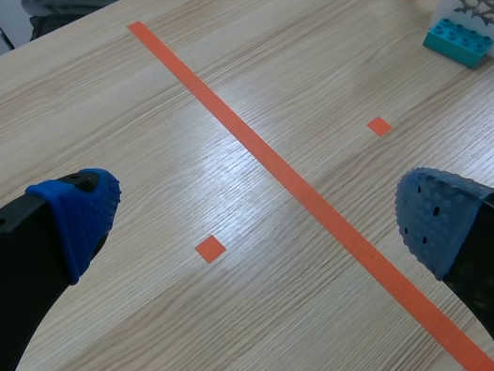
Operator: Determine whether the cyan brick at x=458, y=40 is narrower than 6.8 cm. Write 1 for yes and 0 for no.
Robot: 1
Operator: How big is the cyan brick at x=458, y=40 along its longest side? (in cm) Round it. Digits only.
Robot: 7
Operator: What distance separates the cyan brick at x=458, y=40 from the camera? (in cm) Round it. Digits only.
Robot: 42
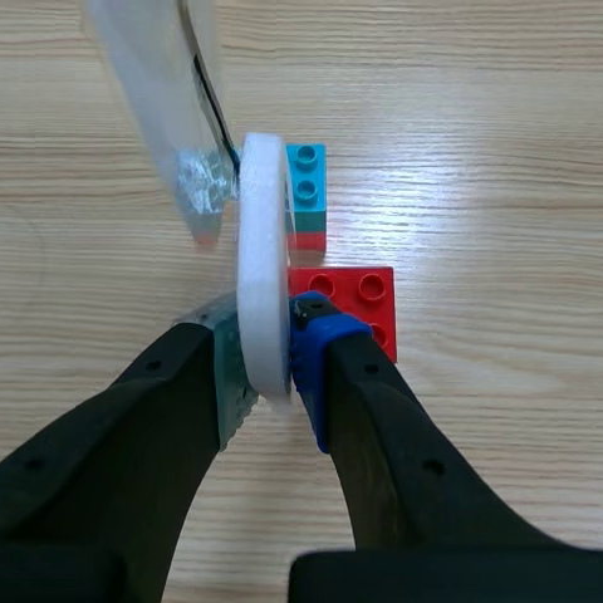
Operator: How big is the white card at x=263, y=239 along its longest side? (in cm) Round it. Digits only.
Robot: 5
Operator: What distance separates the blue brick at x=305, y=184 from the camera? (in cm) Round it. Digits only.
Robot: 20
